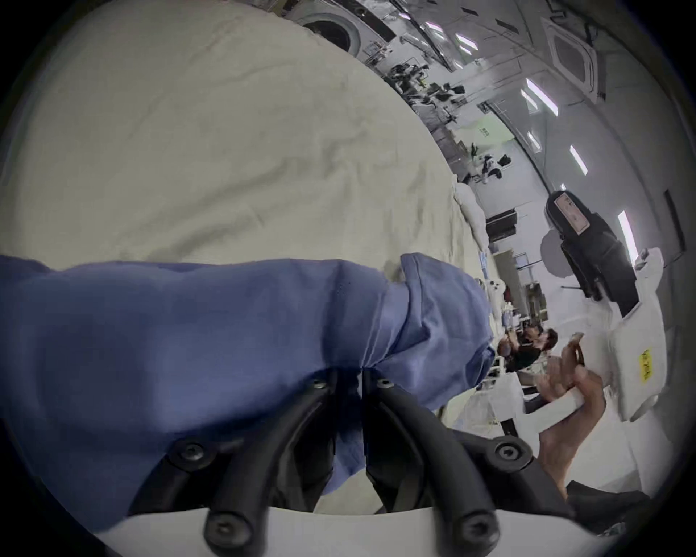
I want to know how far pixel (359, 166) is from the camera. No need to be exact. 8in
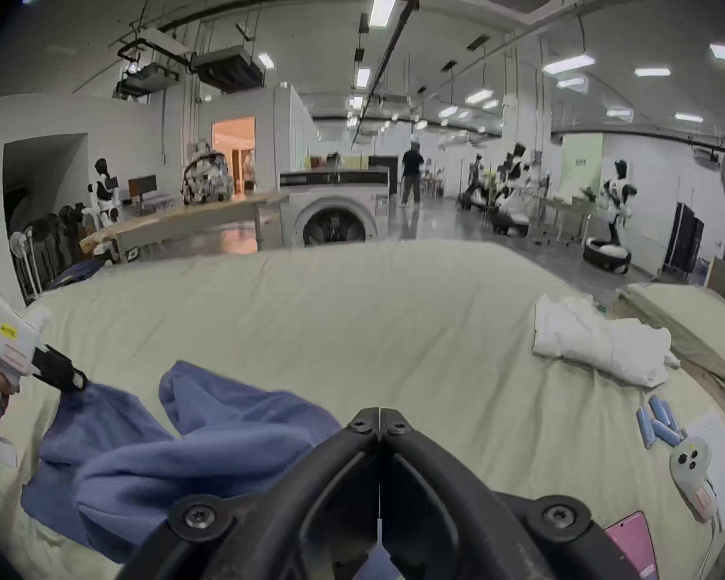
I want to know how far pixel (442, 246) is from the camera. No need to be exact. 34in
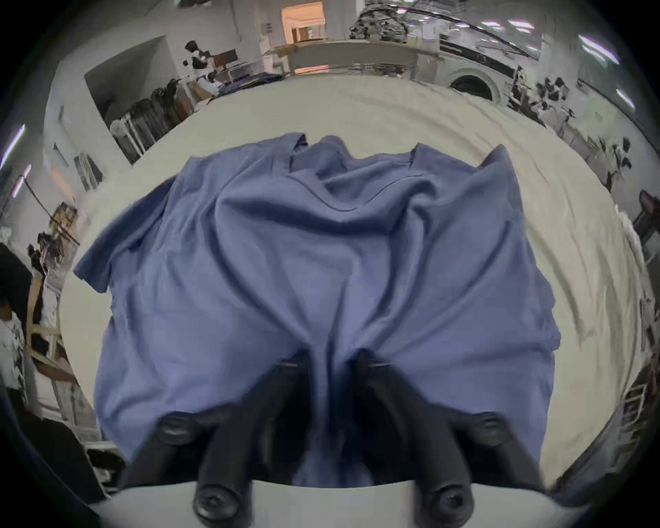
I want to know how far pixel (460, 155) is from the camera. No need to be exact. 8in
